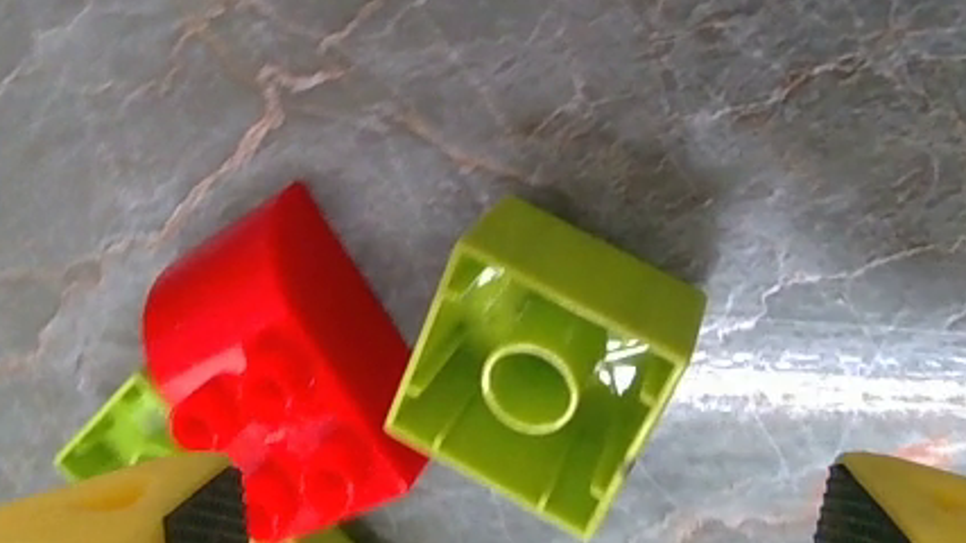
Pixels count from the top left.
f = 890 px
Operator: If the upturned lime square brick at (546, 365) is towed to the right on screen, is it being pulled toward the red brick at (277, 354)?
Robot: no
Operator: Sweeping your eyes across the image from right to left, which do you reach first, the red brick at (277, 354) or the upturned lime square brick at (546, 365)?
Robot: the upturned lime square brick
